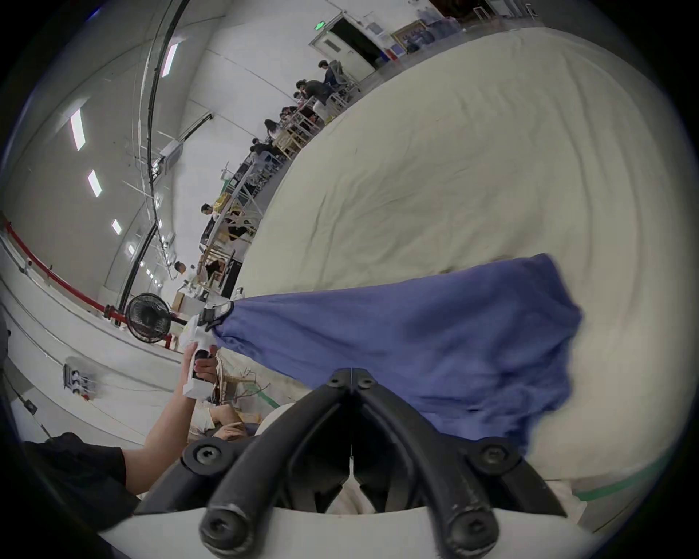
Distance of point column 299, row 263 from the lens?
Looks like 52.7 centimeters.
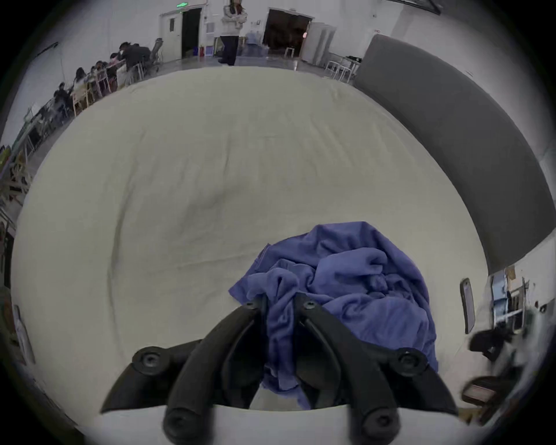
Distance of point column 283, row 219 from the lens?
Looks like 21.9 centimeters.
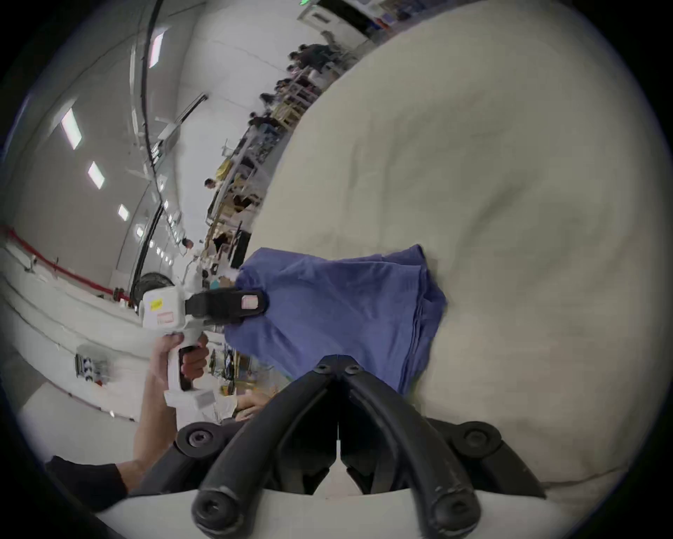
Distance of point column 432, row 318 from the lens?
Looks like 18.5 centimeters.
